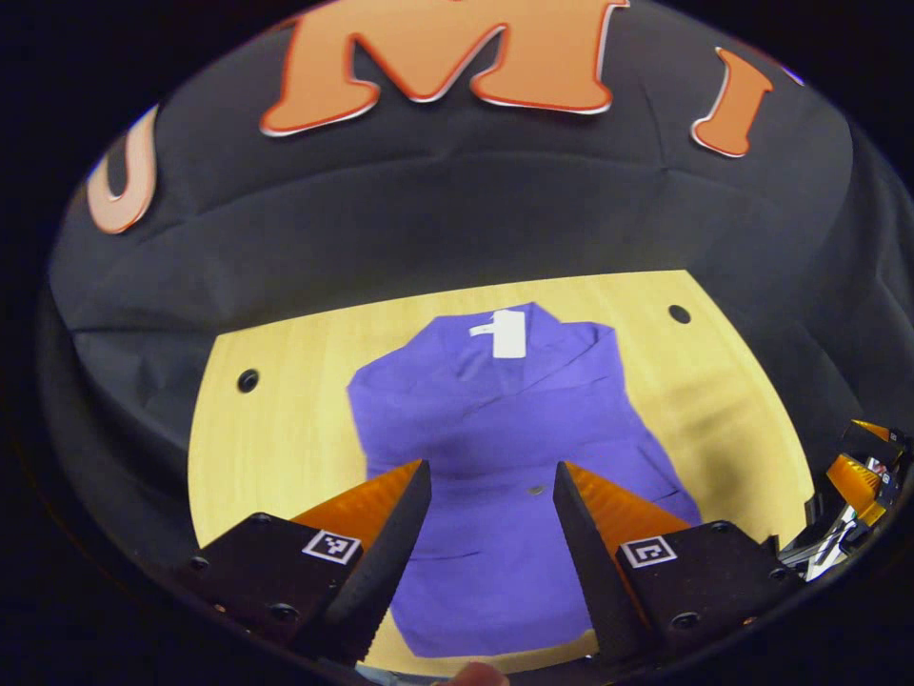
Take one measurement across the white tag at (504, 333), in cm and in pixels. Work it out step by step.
Actual span ≈ 9.3 cm
Opposite edges: (469, 333), (525, 333)
Apparent span = 525 − 469 = 56 px
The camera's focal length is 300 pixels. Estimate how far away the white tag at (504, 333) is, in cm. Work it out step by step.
Distance = focal length × actual span ÷ apparent span = 300 × 9.3 ÷ 56 = 49.8 cm
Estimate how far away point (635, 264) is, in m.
0.599
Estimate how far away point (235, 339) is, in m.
0.500
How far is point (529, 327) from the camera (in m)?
0.513
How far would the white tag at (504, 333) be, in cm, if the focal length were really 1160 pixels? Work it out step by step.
Distance = focal length × actual span ÷ apparent span = 1160 × 9.3 ÷ 56 = 192.6 cm
